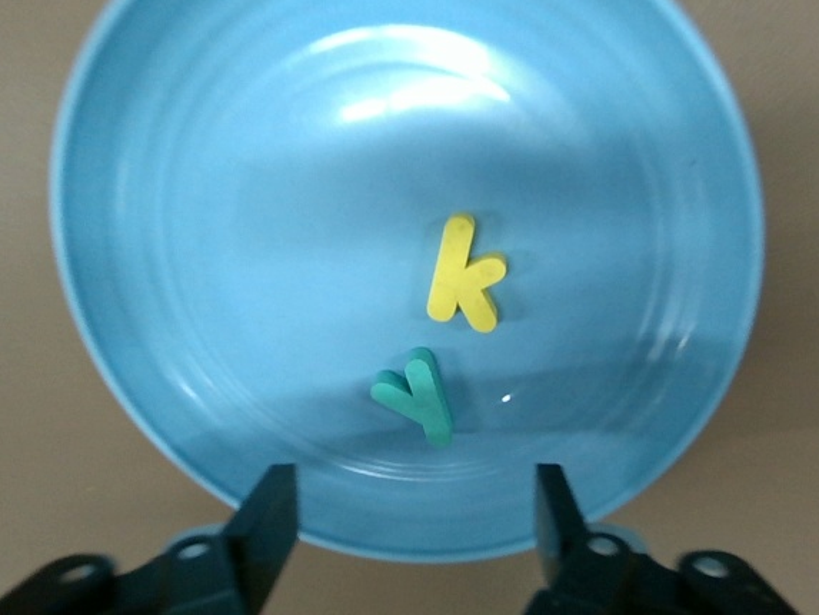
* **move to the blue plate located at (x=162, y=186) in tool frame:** left by 3.0 inches; up by 3.5 inches; forward by 0.4 inches
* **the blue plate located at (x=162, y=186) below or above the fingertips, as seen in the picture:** above
